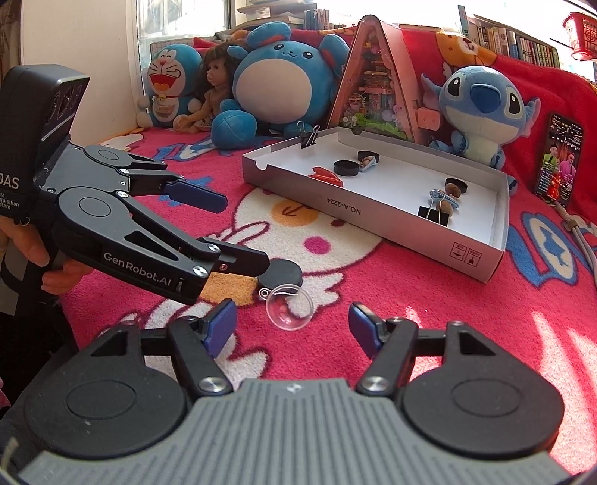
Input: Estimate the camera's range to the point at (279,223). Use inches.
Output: 10.6 in.
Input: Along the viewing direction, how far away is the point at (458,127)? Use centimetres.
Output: 35.6 cm.
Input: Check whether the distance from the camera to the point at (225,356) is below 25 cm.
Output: Yes.
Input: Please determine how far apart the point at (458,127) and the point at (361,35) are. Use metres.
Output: 0.213 m.
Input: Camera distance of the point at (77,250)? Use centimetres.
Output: 9.7 cm.
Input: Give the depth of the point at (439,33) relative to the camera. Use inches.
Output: 14.5 in.
